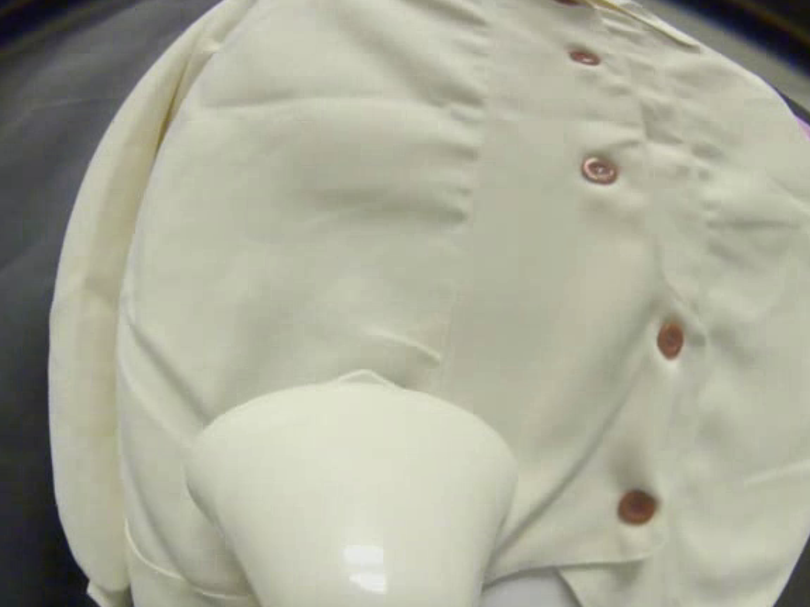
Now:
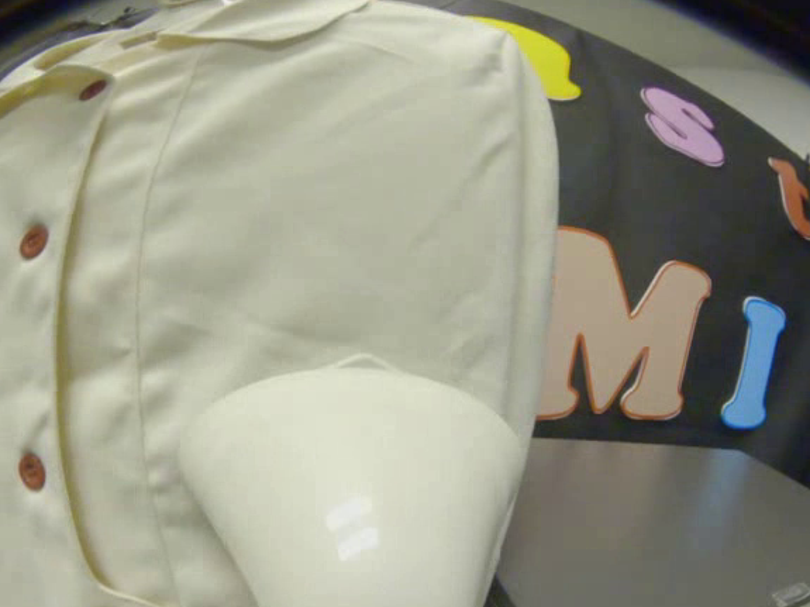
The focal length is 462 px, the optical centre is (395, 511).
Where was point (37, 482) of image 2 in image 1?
[617, 175]
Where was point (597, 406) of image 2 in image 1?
hidden
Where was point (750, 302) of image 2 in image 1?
out of view
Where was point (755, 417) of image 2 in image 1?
out of view
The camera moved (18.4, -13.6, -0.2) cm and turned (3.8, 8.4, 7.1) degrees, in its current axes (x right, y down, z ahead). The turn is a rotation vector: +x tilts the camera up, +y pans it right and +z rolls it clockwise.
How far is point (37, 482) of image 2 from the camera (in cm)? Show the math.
In image 1: (617, 175)
Lens distortion: too large to triangulate
Depth by eye ≈ 13.5 cm
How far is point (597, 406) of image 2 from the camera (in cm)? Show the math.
In image 1: hidden, so can't triangulate
Depth by eye ≈ 60.3 cm
